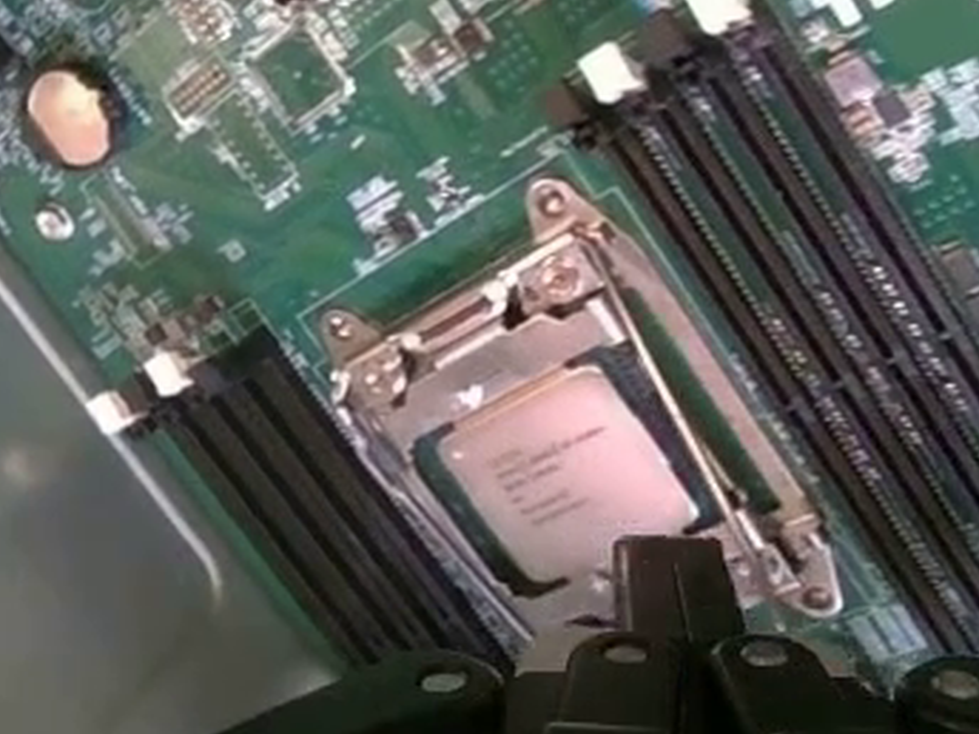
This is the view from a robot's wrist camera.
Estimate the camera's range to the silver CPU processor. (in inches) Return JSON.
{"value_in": 8.3}

